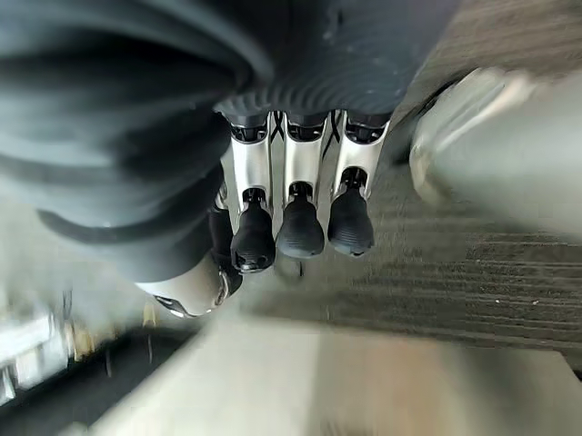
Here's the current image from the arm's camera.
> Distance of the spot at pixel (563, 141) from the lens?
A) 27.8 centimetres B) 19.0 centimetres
B
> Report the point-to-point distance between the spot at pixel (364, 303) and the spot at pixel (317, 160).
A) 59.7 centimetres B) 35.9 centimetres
A
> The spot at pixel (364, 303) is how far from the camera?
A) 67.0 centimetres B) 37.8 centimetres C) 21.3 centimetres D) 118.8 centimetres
A
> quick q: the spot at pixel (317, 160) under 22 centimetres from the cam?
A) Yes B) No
A
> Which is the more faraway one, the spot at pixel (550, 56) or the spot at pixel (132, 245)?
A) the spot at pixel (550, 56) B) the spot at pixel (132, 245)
A
